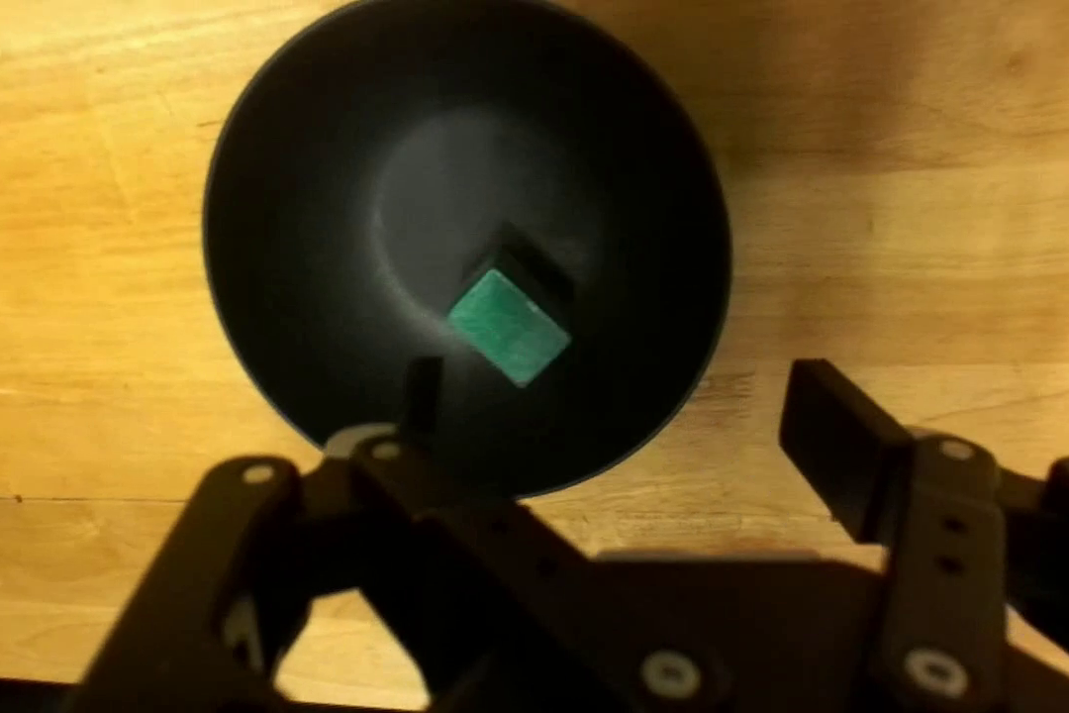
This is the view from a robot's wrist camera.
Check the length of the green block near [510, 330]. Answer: 1.6 inches
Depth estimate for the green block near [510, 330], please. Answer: 10.8 inches
